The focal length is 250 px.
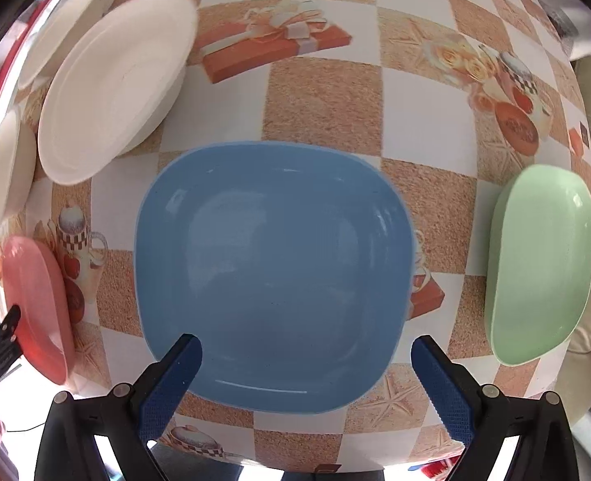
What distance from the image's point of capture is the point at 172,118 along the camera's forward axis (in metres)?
0.182

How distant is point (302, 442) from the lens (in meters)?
0.204

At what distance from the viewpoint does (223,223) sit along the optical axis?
0.610 ft

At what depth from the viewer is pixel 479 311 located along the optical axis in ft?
0.639

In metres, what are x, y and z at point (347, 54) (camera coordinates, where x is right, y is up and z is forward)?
(0.043, 0.162, 0.174)

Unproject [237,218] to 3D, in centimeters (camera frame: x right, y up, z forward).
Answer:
(-4.3, 1.7, 18.6)

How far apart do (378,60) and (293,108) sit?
0.299ft

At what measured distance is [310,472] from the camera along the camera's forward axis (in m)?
0.213

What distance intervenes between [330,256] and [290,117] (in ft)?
0.366

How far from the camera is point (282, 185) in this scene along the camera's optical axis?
0.182m

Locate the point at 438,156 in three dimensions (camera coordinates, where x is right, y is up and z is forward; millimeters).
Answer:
(119, 73, 182)

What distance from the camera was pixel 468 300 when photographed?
0.193 metres

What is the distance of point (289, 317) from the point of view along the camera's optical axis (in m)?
0.192

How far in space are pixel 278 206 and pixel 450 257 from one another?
0.490 feet

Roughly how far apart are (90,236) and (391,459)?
42.2 cm

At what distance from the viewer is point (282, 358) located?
195mm

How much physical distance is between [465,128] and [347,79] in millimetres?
115

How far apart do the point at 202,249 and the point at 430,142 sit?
0.204 meters
